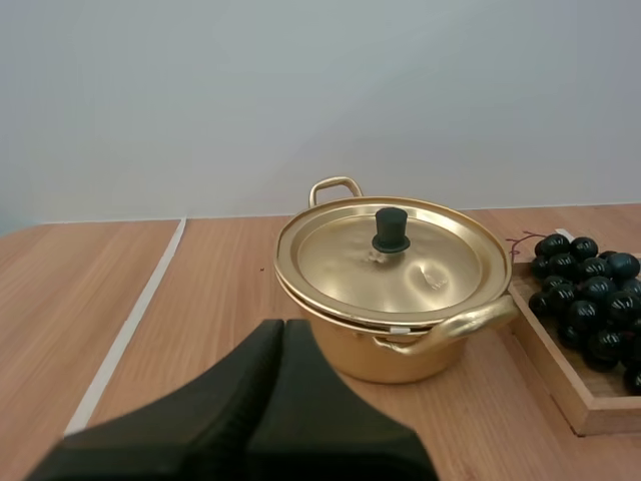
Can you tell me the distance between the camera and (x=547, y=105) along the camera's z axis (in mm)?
439

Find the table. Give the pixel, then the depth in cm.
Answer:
[201,282], 37.8 cm

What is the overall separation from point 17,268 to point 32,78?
0.645 ft

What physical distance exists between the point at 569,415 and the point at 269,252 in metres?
0.297

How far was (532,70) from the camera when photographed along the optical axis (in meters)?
0.419

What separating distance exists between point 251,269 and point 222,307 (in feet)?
0.201

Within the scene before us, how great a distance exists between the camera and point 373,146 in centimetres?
45.4

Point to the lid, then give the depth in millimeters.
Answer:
(341, 263), 275 millimeters

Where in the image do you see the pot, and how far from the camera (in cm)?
(401, 353), 22.4 cm

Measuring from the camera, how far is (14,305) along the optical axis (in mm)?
351

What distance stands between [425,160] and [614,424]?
316 mm

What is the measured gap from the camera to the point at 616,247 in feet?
1.378

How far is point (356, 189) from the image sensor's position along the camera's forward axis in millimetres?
369

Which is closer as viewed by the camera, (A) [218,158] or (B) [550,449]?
(B) [550,449]

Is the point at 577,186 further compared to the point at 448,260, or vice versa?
the point at 577,186

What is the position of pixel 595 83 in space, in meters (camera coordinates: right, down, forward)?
(0.299, -0.174, 0.429)

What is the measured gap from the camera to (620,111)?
44.7 cm

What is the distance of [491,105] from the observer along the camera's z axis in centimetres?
43.6

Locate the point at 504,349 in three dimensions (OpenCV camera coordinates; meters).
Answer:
(0.136, 0.085, 0.299)

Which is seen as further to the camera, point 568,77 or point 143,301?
point 568,77
